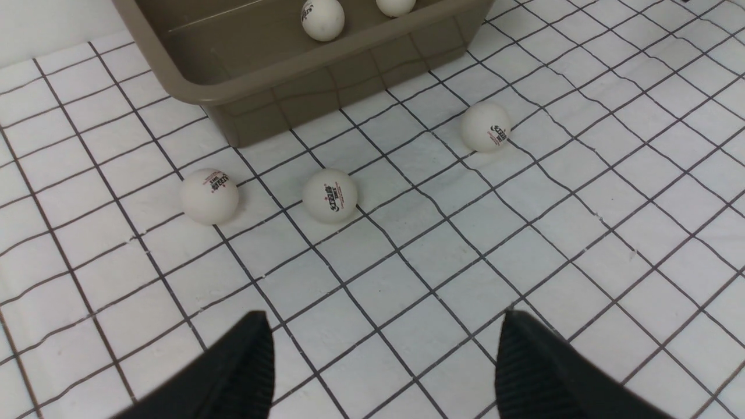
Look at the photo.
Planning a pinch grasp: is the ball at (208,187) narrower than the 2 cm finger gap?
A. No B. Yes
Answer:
A.
